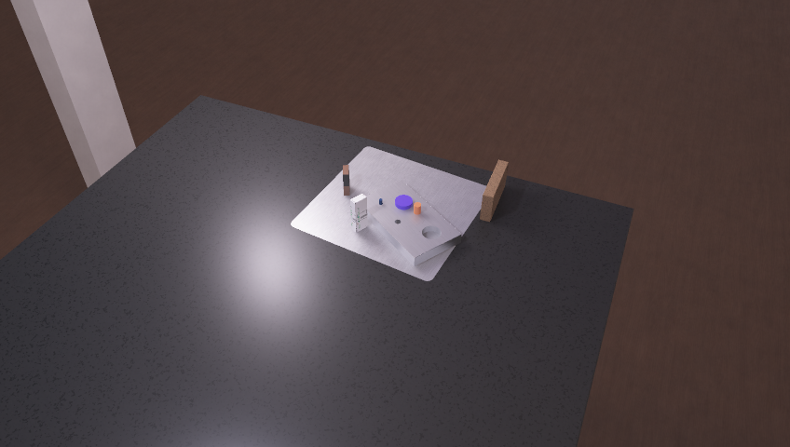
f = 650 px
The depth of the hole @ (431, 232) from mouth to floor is 13 millimeters.
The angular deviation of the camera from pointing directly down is 47 degrees.
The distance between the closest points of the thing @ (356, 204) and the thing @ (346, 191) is 81 millimeters.
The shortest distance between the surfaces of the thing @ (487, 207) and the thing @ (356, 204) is 206 millimeters.
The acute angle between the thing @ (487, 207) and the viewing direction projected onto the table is 21 degrees.
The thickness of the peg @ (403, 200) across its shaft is 32 millimeters.
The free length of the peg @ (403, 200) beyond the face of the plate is 9 millimeters.
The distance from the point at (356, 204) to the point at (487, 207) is 238 millimeters.
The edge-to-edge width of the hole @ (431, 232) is 34 millimeters.
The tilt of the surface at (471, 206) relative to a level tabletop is 0 degrees.
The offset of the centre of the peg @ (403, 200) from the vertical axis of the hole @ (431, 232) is 89 millimeters.
